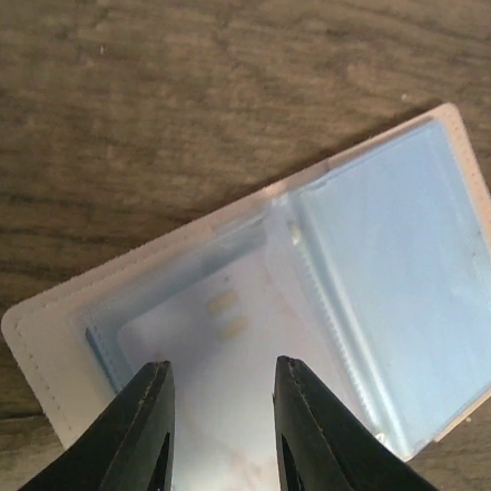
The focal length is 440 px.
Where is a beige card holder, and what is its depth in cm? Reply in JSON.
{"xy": [48, 330], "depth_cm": 10.9}
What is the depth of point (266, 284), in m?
0.13
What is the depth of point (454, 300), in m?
0.15
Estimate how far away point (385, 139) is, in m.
0.15
